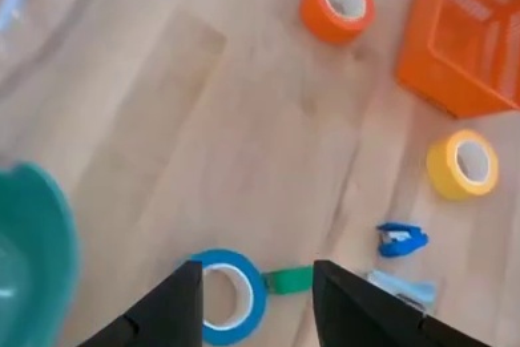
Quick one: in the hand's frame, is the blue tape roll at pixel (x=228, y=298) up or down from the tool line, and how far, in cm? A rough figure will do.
11 cm down
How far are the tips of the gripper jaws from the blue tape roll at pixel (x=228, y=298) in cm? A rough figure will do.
19 cm
